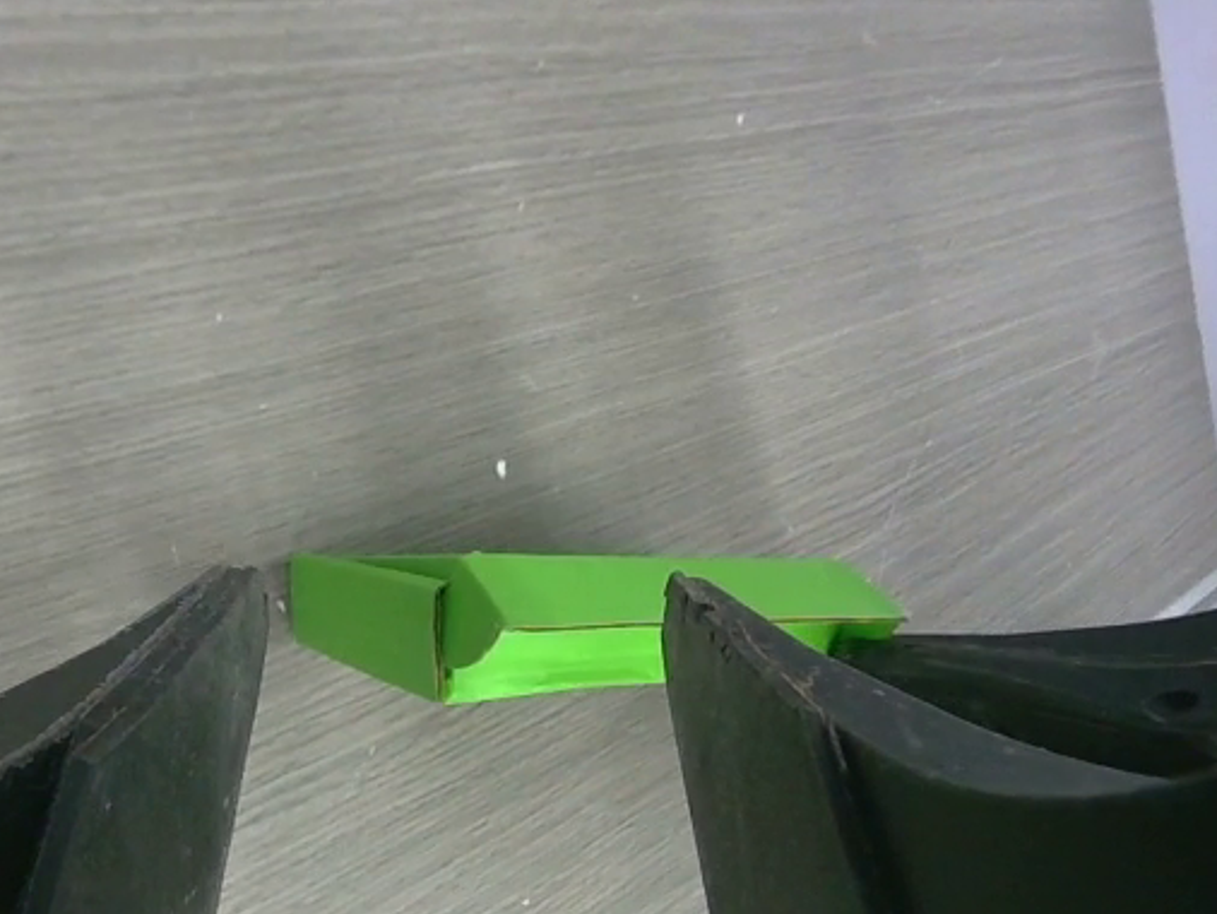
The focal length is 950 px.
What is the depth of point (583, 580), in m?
0.21
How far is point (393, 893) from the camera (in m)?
0.27
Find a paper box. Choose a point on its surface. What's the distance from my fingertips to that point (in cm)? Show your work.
Where the fingertips would meet: at (462, 592), depth ≈ 14.9 cm
Paper box: at (484, 626), depth ≈ 18.6 cm
Forward = object depth − fingertip depth = 18.6 − 14.9 = 3.7 cm
Right of the fingertips ≈ 0.4 cm
Down from the fingertips ≈ 1.1 cm
Total distance = √(forward² + right² + down²) = √(3.7² + 0.4² + 1.1²) = 3.9 cm
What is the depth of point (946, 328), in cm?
42.2
